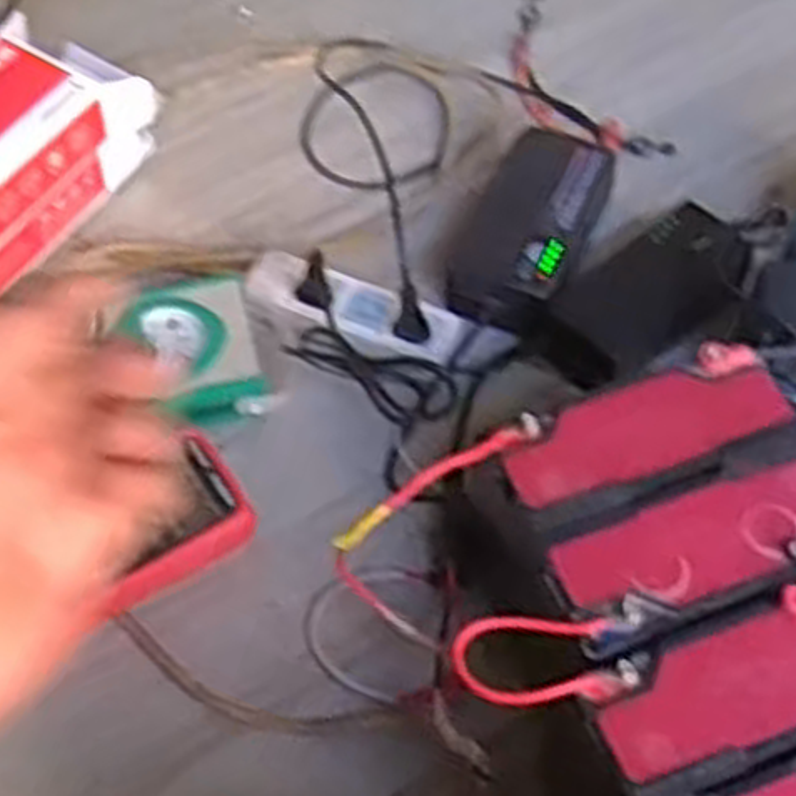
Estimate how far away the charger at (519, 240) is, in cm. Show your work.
Endpoints: (572, 135), (478, 323)
Physical size ≈ 16.6 cm
Size in pixels = sqrt((572 - 478)^2 + (323 - 135)^2) = 210 px
Focal length ≈ 1290 px
Depth = focal length * physical size / size in pixels = 1290 * 16.6 / 210 = 102.0 cm
